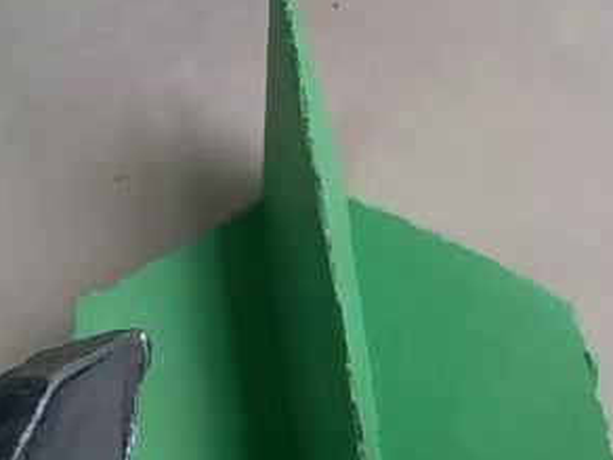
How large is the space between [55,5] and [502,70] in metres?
0.120

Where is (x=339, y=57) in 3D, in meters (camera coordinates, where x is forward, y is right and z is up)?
(0.206, 0.008, 0.043)

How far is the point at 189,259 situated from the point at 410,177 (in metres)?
0.052

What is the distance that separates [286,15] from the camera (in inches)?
5.33

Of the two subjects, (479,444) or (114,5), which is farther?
(114,5)

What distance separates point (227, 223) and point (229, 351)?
1.28 inches

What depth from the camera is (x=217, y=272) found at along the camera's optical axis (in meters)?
0.163

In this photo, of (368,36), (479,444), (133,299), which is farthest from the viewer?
(368,36)

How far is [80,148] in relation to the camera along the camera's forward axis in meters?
0.196

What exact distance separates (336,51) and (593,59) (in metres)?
0.063

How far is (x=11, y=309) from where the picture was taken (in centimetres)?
17.1

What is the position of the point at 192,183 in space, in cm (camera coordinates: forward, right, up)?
(18.6, -2.5, 1.0)

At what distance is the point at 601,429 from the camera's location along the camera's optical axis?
138 millimetres

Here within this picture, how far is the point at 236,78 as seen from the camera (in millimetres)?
205

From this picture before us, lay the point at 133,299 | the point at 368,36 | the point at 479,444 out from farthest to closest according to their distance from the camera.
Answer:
1. the point at 368,36
2. the point at 133,299
3. the point at 479,444

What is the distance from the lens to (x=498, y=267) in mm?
157

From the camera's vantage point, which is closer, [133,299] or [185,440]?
[185,440]

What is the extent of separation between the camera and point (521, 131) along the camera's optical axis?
0.186 m

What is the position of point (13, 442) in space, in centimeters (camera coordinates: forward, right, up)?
(7.0, -2.4, -1.8)

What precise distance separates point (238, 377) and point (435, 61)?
0.098m

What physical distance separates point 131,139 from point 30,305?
47 millimetres

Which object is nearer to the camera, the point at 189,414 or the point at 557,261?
the point at 189,414

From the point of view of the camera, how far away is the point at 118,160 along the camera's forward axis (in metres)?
0.192
